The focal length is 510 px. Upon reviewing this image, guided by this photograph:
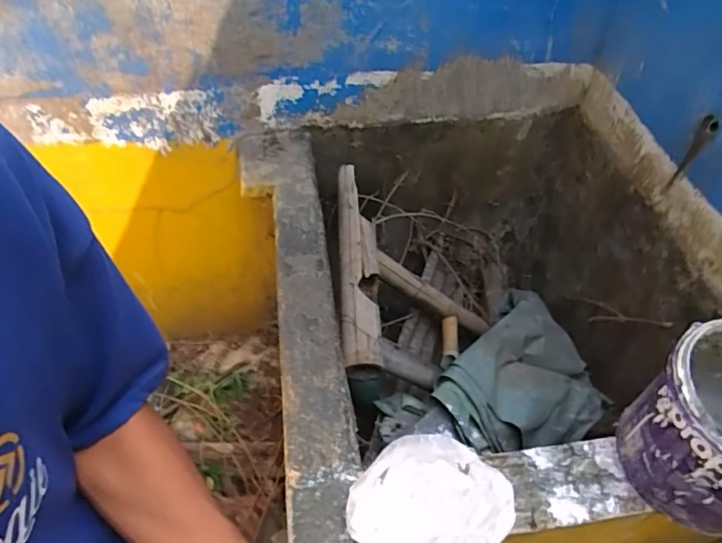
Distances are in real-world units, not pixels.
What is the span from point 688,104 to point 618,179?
0.598 ft

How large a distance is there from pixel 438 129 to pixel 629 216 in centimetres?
44.7

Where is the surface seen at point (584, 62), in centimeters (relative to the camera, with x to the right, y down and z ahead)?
(48.1, -44.8, 111.2)

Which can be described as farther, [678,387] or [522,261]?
[522,261]

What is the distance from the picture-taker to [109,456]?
0.39 metres

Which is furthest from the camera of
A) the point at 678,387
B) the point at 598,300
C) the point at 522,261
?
the point at 522,261

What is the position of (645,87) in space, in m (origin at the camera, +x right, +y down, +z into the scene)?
(0.575, -0.371, 1.046)

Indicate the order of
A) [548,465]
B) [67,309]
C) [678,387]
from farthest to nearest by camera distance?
[548,465] > [678,387] > [67,309]

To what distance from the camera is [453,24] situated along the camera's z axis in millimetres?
1048

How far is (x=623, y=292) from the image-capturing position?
1.09 meters

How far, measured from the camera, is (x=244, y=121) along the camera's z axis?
109.1 cm

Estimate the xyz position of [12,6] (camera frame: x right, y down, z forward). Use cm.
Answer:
(-58.3, -44.3, 86.0)

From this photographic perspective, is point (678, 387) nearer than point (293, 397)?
Yes

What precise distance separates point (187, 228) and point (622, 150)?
1031 millimetres

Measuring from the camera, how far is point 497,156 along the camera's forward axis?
1.25 meters

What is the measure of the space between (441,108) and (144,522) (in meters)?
0.99

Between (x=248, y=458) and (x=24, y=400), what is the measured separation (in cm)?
123.1

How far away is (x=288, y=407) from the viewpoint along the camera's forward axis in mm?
715

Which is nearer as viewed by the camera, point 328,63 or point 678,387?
point 678,387

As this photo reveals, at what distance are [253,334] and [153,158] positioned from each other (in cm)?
67.9

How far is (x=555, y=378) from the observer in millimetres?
1085

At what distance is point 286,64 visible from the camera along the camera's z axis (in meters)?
1.01

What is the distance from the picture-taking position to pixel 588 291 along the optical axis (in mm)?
1226
